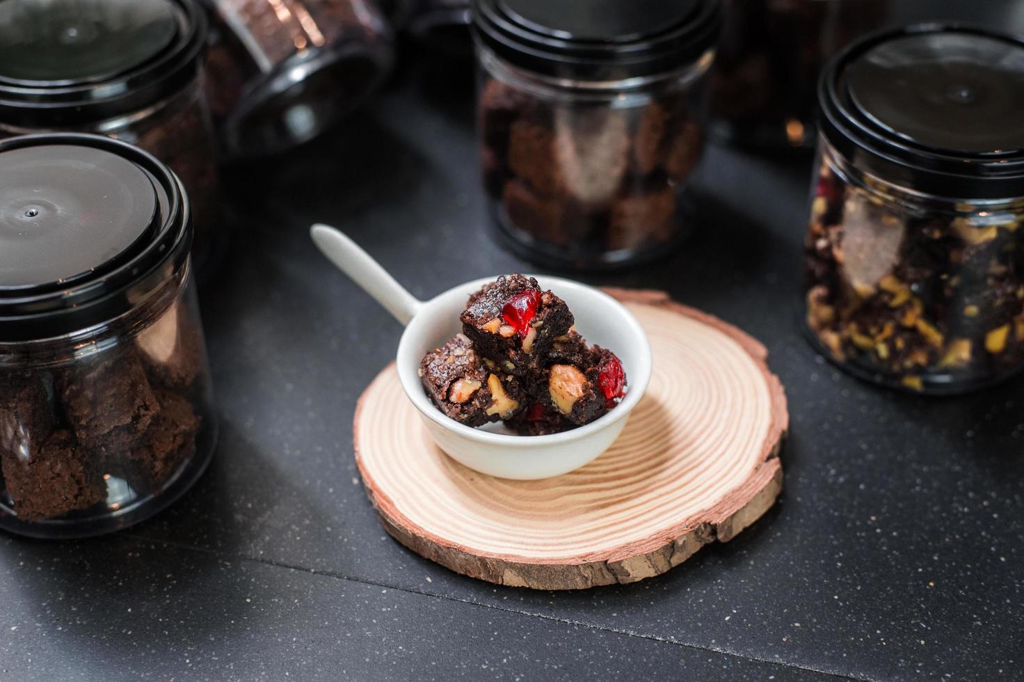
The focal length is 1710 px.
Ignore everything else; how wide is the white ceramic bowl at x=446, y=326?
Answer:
66 mm
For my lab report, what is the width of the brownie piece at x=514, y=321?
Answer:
34 mm
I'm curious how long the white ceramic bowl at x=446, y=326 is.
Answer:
119 mm
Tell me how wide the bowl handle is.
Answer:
10 mm
